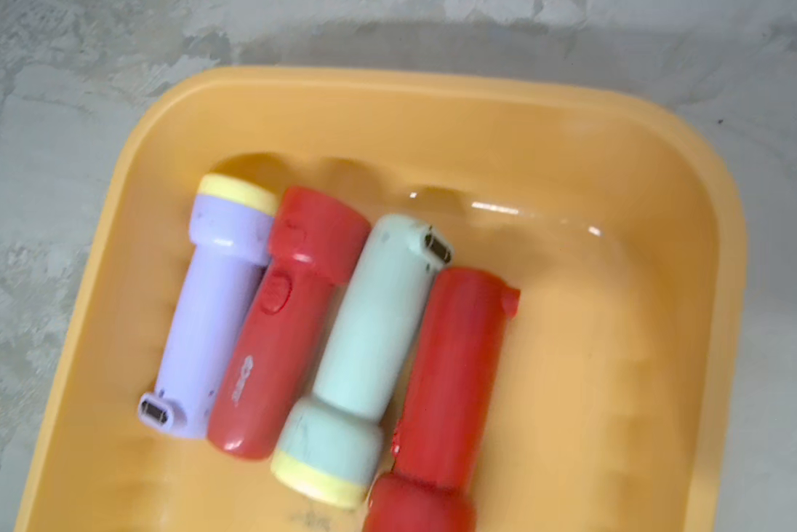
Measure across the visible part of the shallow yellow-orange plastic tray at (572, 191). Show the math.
Actual size ~ 26.0 cm
Opposite edges: (50, 398), (717, 482)
Size in the image = sqrt((717 - 50)**2 + (482 - 398)**2) = 672 px
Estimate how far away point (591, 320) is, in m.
0.227
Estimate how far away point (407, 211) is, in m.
0.258
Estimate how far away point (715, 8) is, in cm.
23.2
